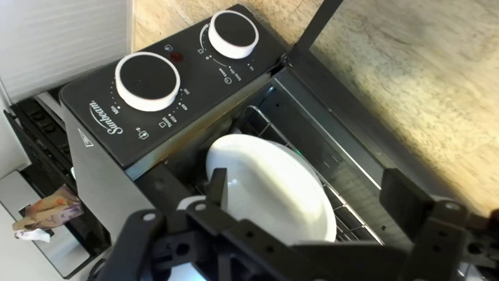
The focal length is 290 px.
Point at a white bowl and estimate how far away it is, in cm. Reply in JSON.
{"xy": [273, 191], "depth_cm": 29.5}
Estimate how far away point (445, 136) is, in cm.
25.0
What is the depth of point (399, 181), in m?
0.140
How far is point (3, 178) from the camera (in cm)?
178.7
